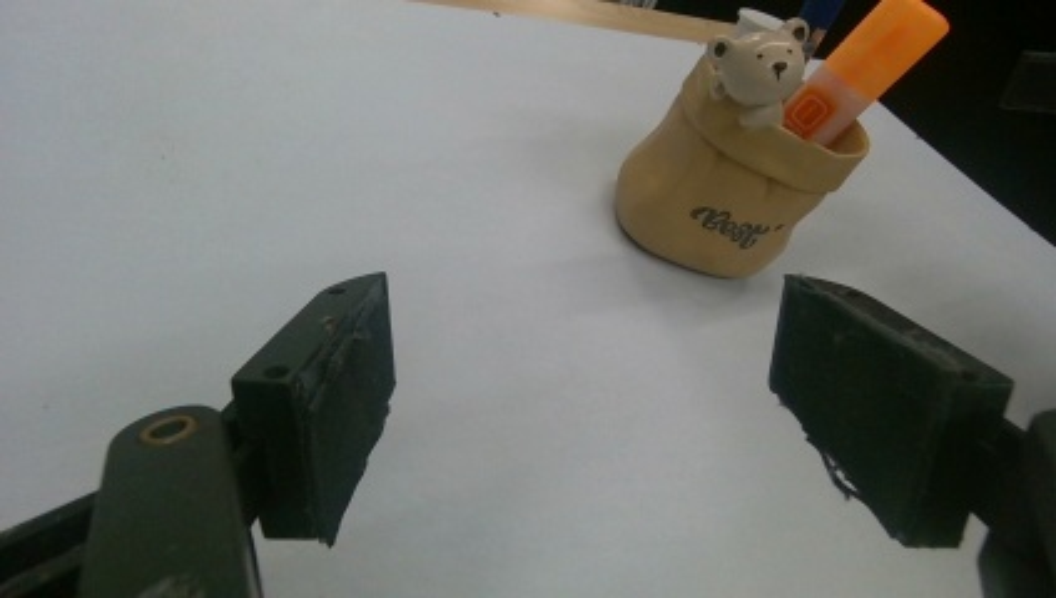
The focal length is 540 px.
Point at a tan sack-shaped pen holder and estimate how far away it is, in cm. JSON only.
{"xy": [721, 183], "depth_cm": 21.7}
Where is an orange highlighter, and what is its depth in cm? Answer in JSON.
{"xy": [902, 28], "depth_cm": 20.3}
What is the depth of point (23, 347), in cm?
14.1
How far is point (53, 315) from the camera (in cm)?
14.8
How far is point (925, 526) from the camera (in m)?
0.072
